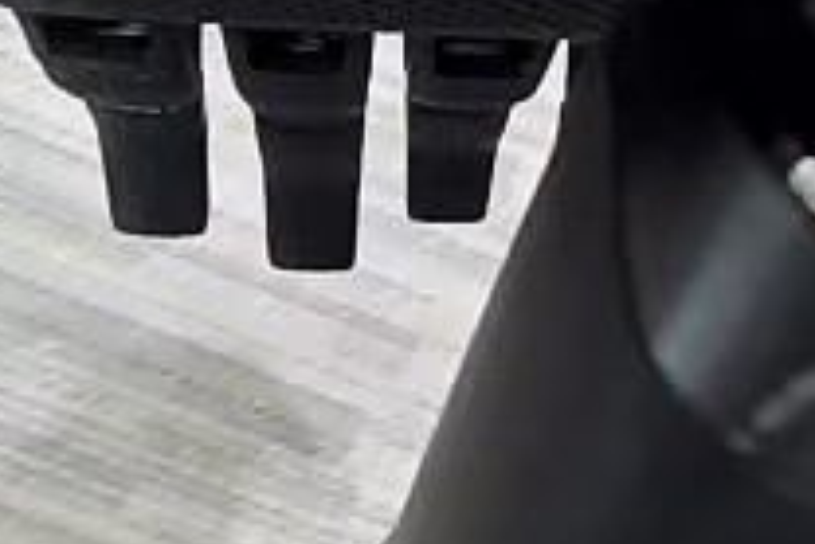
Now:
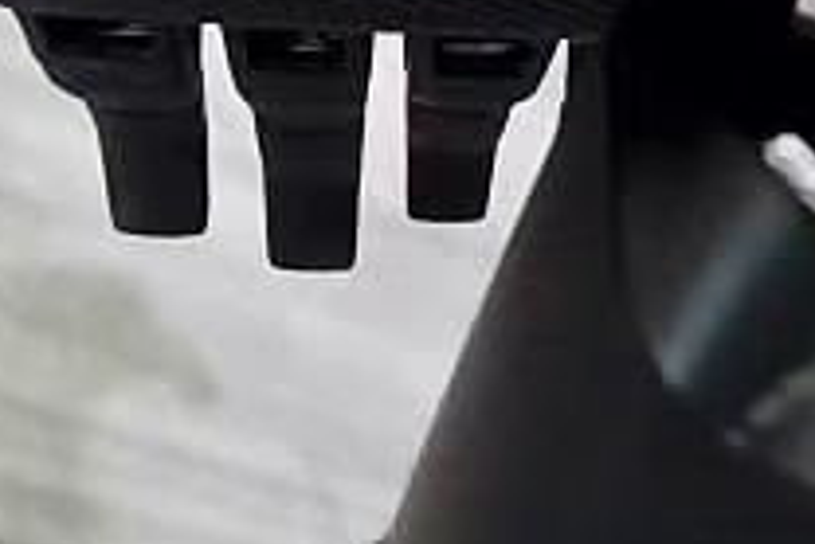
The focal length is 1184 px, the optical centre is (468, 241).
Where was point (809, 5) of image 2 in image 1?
moved
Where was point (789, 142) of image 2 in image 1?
on the gripper
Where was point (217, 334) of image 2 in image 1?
hidden
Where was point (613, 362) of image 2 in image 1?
on the gripper
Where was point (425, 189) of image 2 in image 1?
on the gripper
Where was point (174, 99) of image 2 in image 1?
on the gripper
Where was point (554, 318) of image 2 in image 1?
on the gripper
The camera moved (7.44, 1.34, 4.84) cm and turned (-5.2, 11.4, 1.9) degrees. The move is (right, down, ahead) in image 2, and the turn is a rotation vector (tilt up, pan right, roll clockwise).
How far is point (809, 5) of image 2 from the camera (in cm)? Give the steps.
Match in image 1: it moved, so can't triangulate
Depth ≈ 6.6 cm
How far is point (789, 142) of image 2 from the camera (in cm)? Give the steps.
Match in image 1: it moves with the camera, so can't triangulate
Depth ≈ 6.1 cm
